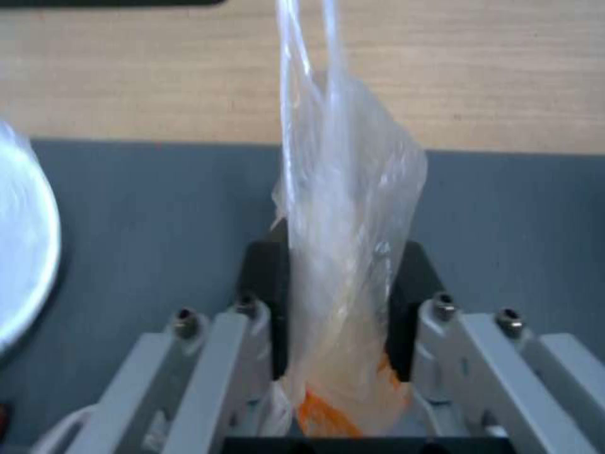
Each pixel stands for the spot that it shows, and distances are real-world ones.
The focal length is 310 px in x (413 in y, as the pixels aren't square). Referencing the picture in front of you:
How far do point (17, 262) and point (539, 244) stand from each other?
0.252 meters

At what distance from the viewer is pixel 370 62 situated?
0.785 ft

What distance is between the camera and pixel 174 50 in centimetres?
24.5

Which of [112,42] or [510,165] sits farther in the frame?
[112,42]

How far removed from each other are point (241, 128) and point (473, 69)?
0.599 ft

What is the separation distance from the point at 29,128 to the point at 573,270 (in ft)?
1.117

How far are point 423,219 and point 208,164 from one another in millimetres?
130

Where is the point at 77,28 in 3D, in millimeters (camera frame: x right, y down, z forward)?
(-195, -129, 259)

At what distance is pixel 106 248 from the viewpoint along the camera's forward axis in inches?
6.45

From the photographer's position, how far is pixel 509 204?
17.7cm

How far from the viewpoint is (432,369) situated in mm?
86

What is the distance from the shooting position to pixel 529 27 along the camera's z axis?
26.6 centimetres

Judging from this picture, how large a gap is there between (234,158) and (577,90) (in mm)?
254

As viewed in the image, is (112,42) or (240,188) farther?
(112,42)

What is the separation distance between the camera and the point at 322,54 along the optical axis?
0.808 feet

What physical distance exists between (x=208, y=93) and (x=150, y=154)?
0.183ft

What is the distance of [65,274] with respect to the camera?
157mm

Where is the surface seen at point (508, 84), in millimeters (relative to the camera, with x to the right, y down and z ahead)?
(154, -81, 229)

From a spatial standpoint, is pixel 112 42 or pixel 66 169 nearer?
pixel 66 169

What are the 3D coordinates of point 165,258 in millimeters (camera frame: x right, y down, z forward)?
(-74, 12, 161)

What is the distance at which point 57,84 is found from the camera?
227 millimetres

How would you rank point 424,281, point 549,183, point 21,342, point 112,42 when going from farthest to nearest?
point 112,42
point 549,183
point 21,342
point 424,281

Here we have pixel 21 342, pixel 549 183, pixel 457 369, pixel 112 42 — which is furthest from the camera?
pixel 112 42
